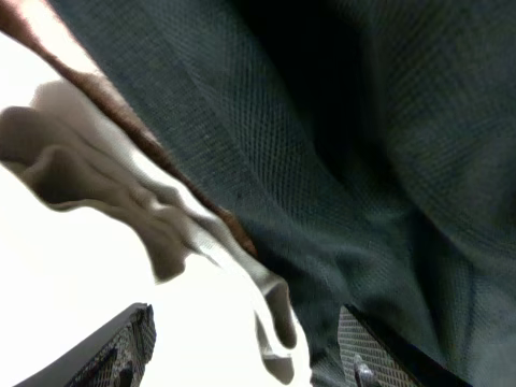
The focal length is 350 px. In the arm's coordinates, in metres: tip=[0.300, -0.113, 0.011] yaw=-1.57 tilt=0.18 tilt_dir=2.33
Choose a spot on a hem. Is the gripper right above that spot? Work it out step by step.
Hem: at (163, 225)
Where the gripper would land: (251, 286)
Gap right in the picture ≈ -0.026 m
Gap up in the picture ≈ 0.019 m
Picture right, in the arm's axes = (cos(yaw), sin(yaw)) = (cos(-1.57), sin(-1.57)) = (0.001, -1.000)
Picture up, in the arm's axes = (-sin(yaw), cos(yaw)) = (1.000, 0.001)
Move = gap right × picture right + gap up × picture up = -0.026 × (0.001, -1.000) + 0.019 × (1.000, 0.001) = (0.019, 0.026) m
Goal = tip + move = (0.300, -0.113) + (0.019, 0.026) = (0.319, -0.087) m
Distance to move = √(0.019² + 0.026²) = 0.032 m
Lined up (within 0.02 m)? 0.032 ≥ 0.02, so no
